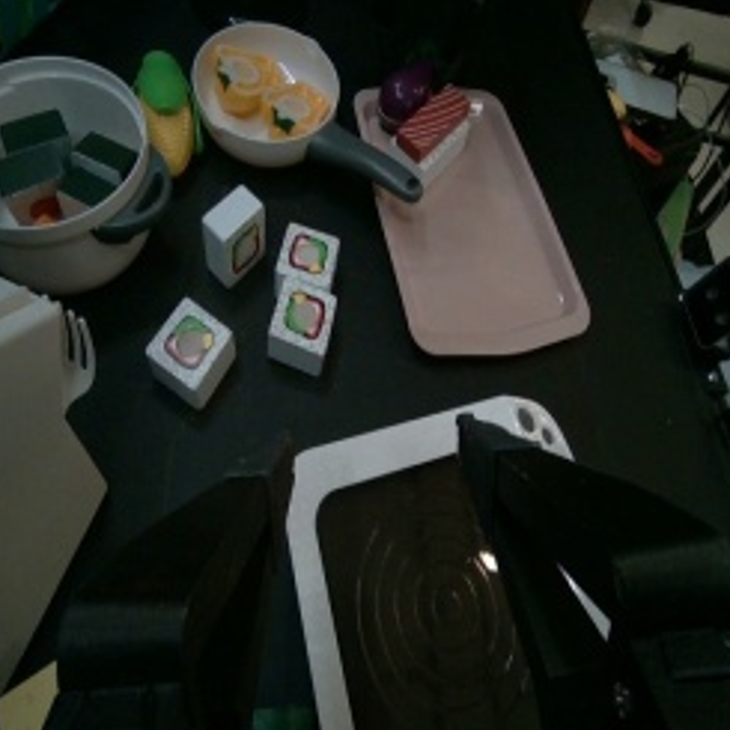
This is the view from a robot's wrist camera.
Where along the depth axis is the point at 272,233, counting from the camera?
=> roughly 39.0 cm
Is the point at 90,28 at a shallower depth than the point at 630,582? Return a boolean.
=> false
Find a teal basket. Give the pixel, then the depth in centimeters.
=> I'd need a view that shows the teal basket, and this one doesn't.
